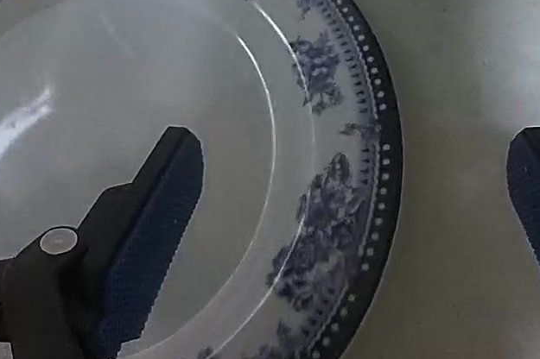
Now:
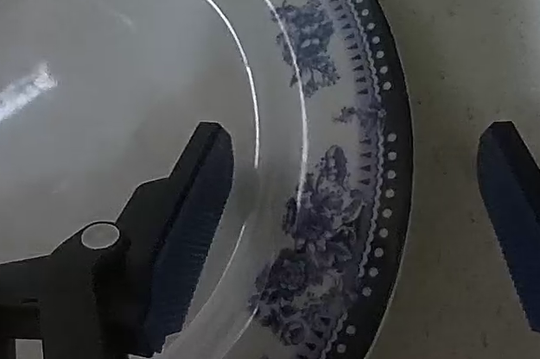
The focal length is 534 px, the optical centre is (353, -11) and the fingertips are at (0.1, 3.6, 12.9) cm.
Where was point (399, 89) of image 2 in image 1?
[392, 109]
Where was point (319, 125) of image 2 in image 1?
[326, 136]
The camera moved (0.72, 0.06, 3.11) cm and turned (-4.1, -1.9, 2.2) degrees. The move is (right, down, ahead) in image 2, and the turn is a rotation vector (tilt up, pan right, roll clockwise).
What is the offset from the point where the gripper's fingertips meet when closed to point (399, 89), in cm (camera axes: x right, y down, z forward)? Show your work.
Match in image 1: (392, 109)
Lens distortion: too large to triangulate
Depth by eye ≈ 11.9 cm
Right of the camera = (x − centre x) × depth ÷ focal length = (399 − 353) × 11.9 ÷ 534 = 1.0 cm
Down from the camera = (y − centre y) × depth ÷ focal length = (89 − (-11)) × 11.9 ÷ 534 = 2.2 cm
From the fingertips = (right, down, depth) − fingertips = (1.0, 2.2, 11.9) − (0.1, 3.6, 12.9) = (0.9, -1.4, -1.0) cm
Between the fingers? maybe
